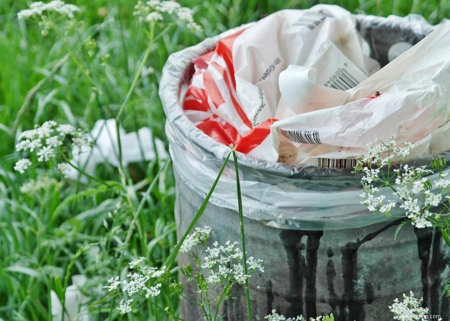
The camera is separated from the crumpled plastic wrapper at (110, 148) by 1512 millimeters.
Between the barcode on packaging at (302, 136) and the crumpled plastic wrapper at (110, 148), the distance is 575 millimeters.
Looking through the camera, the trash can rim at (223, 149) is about 991 millimeters away.
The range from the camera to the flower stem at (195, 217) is 923 millimeters.
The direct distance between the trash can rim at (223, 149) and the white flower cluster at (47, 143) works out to 215 millimeters.
